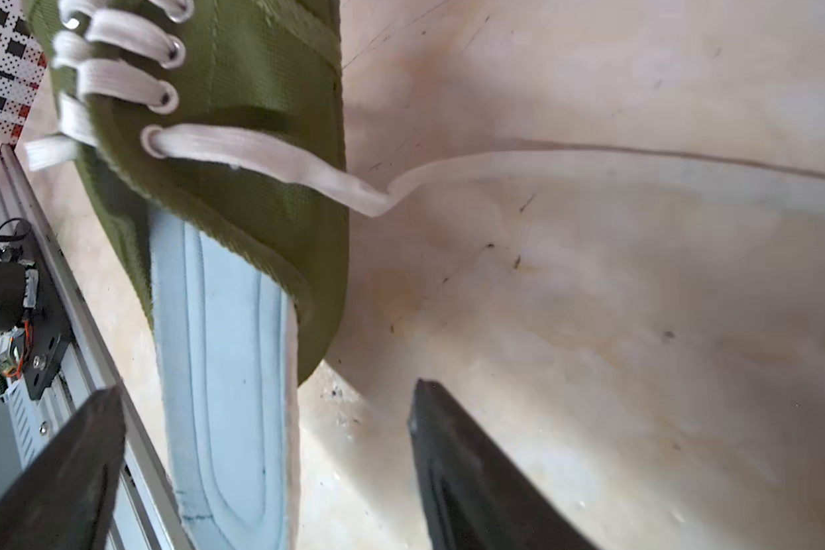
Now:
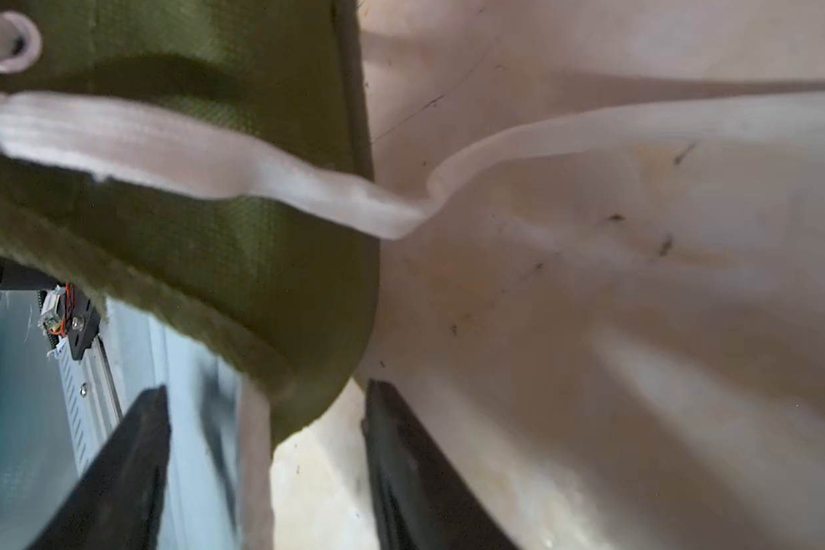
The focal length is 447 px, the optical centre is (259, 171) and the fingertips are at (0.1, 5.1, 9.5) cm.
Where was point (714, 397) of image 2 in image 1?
[544, 354]
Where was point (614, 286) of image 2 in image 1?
[490, 289]
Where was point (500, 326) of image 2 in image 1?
[422, 322]
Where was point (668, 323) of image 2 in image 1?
[519, 310]
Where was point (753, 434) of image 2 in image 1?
[562, 372]
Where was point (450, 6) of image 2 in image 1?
[386, 100]
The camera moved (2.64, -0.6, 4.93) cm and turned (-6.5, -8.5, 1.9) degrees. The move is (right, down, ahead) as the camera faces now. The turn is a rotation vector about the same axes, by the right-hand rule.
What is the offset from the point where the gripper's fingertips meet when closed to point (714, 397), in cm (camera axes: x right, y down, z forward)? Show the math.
Same point in image 1: (544, 354)
Lens distortion: small
Corrected for the turn = (544, 354) rotated by (6.5, 8.5, -1.9) degrees = (639, 303)
Parallax in y = 303 - 397 = -94 px
Pixels from centre = 303 - 171 = 132 px
Depth = (focal length × move down - pixels from centre × move ahead) / parallax = (447 × (-0.6) - 132 × 4.93) / (-94) = (-268.2 - 650.76) / (-94) = -918.96 / (-94) = 9.8 cm
Right of the camera ≈ 10.0 cm
Down from the camera ≈ 4.7 cm
From the fingertips = (right, down, depth) - fingertips = (10.0, 4.7, 9.8) - (0.1, 5.1, 9.5) = (9.9, -0.4, 0.3) cm
Between the fingers? no
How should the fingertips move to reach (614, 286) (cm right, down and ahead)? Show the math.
Same point in image 1: (490, 289)
Lens distortion: small
Corrected for the turn = (490, 289) rotated by (6.5, 8.5, -1.9) degrees = (578, 235)
Parallax in y = 235 - 286 = -51 px
Pixels from centre = 235 - 171 = 64 px
Depth = (focal length × move down - pixels from centre × move ahead) / parallax = (447 × (-0.6) - 64 × 4.93) / (-51) = (-268.2 - 315.52) / (-51) = -583.72 / (-51) = 11.4 cm
Right of the camera ≈ 9.0 cm
Down from the camera ≈ 2.8 cm
From the fingertips = (right, down, depth) - fingertips = (9.0, 2.8, 11.4) - (0.1, 5.1, 9.5) = (8.9, -2.3, 1.9) cm
Between the fingers? no
